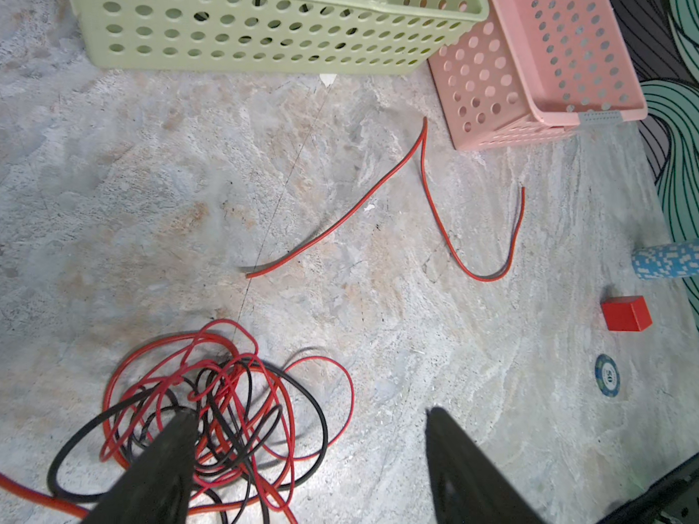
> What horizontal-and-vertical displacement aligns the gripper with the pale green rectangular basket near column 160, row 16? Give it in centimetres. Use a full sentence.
The lateral and vertical move bringing the gripper in line with the pale green rectangular basket is 8.0 cm left and 10.2 cm up.
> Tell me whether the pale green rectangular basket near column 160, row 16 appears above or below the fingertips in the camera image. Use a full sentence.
In the camera image, the pale green rectangular basket near column 160, row 16 is above the fingertips.
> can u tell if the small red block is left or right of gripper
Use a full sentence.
Aligning the TCP with the small red block requires a shift to the right.
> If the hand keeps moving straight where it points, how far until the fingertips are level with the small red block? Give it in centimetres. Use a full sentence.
In the gripper's forward direction, the gap from the tips to the small red block measures 23.1 cm.
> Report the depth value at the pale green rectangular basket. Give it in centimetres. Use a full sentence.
The pale green rectangular basket has a depth from the camera of 18.2 cm.
